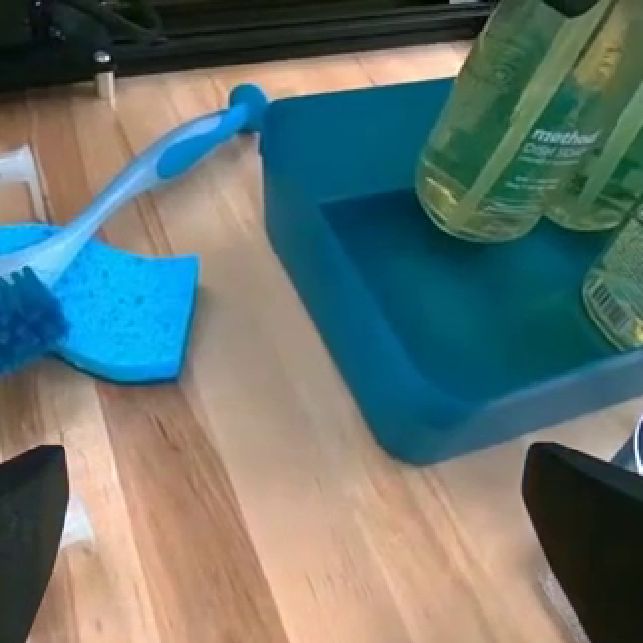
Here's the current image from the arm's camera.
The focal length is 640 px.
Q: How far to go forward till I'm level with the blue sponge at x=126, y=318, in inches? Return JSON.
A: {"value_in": 7.2}
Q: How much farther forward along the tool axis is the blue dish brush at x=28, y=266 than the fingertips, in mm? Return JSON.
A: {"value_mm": 174}
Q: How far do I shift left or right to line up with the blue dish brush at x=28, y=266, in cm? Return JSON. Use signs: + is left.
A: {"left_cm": 10.4}
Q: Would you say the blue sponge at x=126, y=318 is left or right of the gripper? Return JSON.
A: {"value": "left"}
